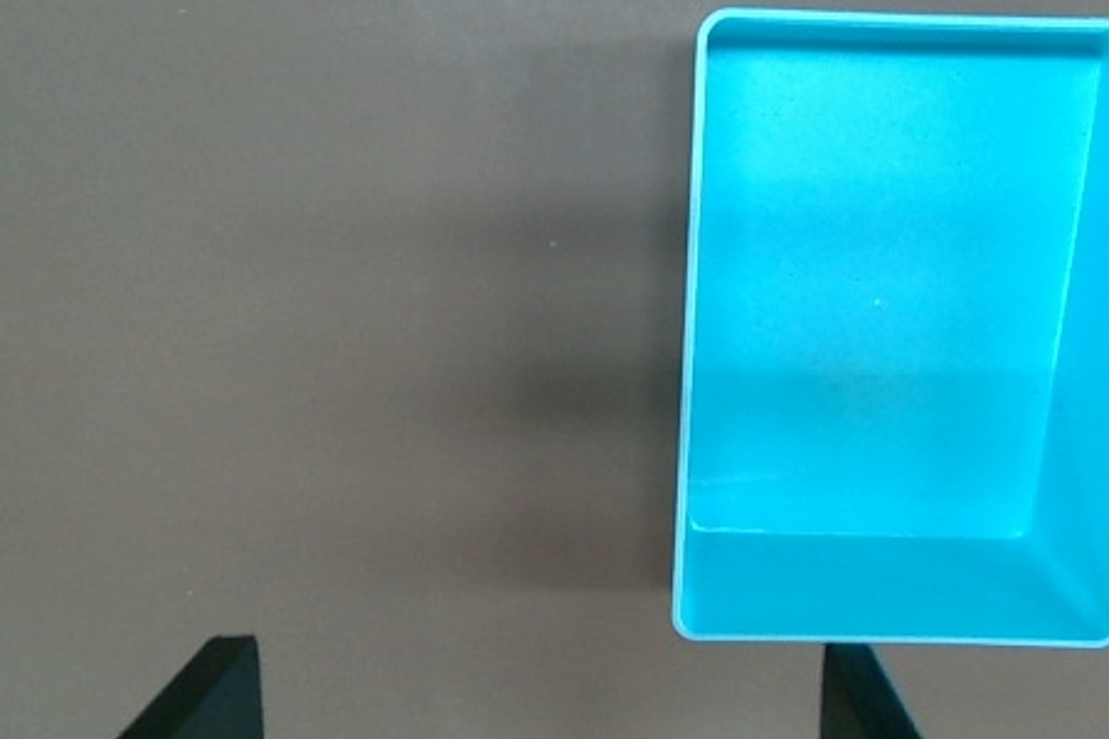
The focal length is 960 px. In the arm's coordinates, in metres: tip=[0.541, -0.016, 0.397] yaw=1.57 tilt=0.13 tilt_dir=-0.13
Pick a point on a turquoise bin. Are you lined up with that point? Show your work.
Turquoise bin: at (950, 205)
Going straight down, the gripper lands at: (600, 254)
Error right in the picture ~ 0.200 m
Error up in the picture ~ 0.027 m
Picture right, in the arm's axes = (cos(yaw), sin(yaw)) = (cos(1.57), sin(1.57)) = (0.001, 1.000)
Picture up, in the arm's axes = (-sin(yaw), cos(yaw)) = (-1.000, 0.001)
Move = error right * picture right + error up * picture up = 0.200 * (0.001, 1.000) + 0.027 * (-1.000, 0.001) = (-0.027, 0.200) m
Goal = tip + move = (0.541, -0.016) + (-0.027, 0.200) = (0.514, 0.184) m
Distance to move = sqrt((-0.027)**2 + 0.200**2) = 0.202 m
Lined up (within 0.02 m)? 0.202 >= 0.02, so no
